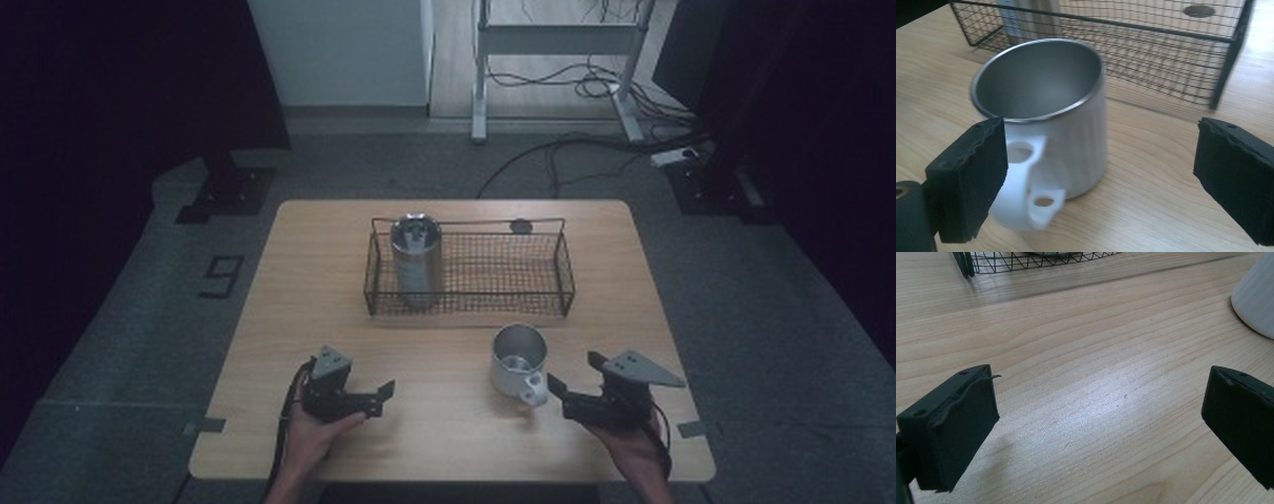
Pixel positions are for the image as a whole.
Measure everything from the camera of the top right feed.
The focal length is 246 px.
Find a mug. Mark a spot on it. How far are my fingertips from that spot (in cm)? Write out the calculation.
Where the fingertips would meet: at (1098, 130), depth ≈ 11.2 cm
Mug: at (1049, 116), depth ≈ 12.7 cm
Forward = object depth − fingertip depth = 12.7 − 11.2 = 1.5 cm
Right of the fingertips ≈ -2.5 cm
Down from the fingertips ≈ -0.6 cm
Distance = √(forward² + right² + down²) = √(1.5² + (-2.5)² + (-0.6)²) = 3.0 cm
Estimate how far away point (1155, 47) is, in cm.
34.4
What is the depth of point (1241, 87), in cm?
26.8
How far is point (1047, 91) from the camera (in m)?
0.210
